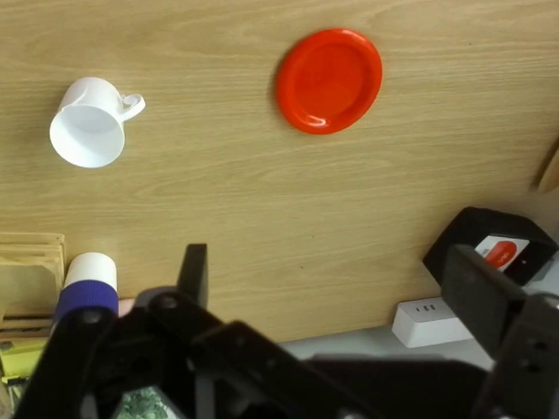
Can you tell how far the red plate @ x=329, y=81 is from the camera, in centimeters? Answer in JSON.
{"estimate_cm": 53.5}
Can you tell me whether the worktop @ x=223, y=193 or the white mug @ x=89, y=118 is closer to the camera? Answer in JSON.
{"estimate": "white mug"}
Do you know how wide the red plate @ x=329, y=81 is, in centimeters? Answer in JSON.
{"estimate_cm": 13.4}
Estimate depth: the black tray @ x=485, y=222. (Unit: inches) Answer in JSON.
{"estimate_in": 28.0}
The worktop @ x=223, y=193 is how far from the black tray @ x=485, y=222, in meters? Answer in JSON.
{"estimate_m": 0.435}
